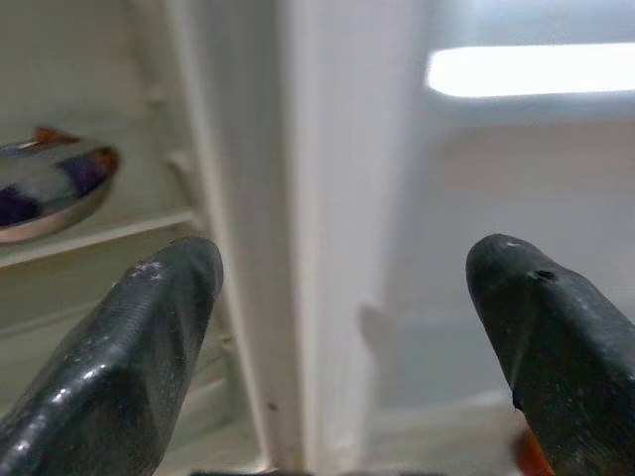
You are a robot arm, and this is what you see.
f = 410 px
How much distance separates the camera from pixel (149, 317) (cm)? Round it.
6

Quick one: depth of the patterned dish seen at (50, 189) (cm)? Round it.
35

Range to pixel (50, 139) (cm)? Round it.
41

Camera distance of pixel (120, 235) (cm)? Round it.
35

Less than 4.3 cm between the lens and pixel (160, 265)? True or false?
False.

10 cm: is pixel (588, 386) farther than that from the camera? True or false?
False.

